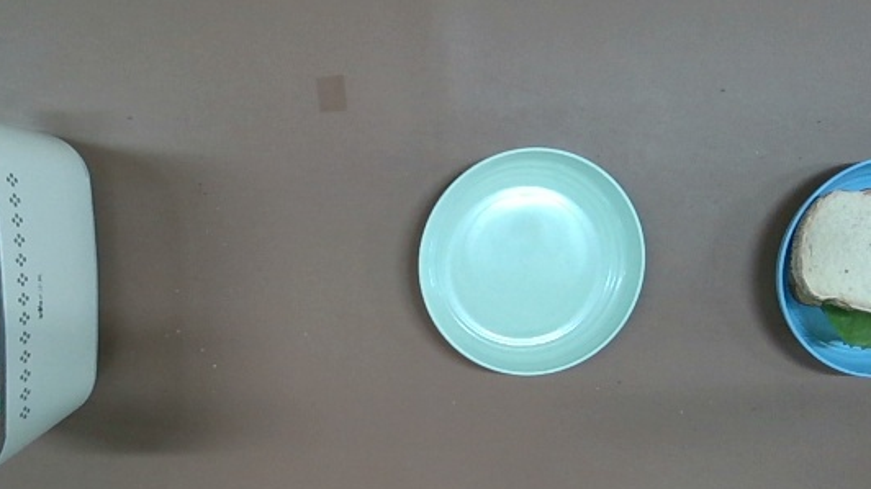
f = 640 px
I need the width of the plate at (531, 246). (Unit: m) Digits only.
0.20

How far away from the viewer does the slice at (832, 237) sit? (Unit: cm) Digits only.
56

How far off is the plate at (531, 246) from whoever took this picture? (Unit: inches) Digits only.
22

